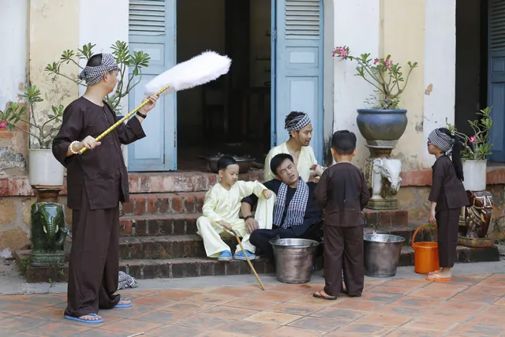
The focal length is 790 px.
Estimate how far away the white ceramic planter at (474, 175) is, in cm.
866.4
